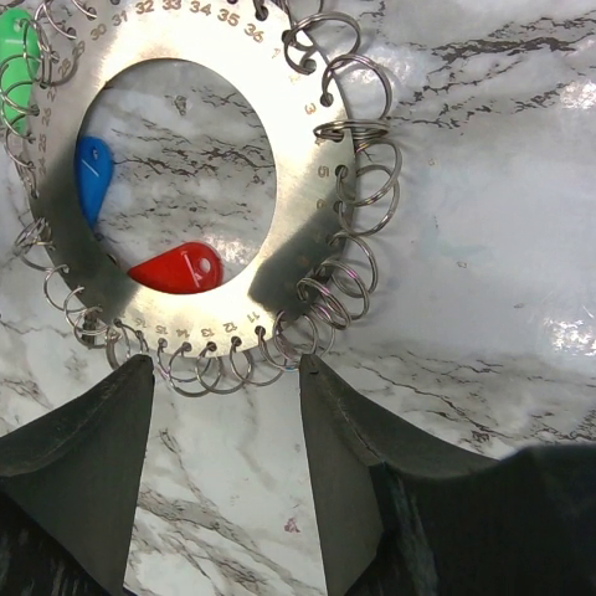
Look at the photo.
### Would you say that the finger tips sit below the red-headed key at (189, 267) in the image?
Yes.

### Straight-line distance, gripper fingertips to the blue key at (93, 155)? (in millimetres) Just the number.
108

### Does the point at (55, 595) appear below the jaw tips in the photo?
Yes.

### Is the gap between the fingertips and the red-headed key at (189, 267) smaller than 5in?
Yes.

